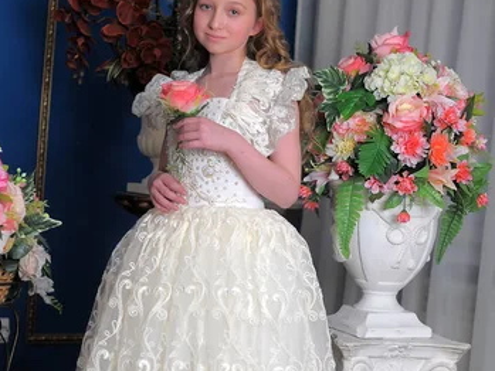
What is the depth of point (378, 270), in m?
3.109
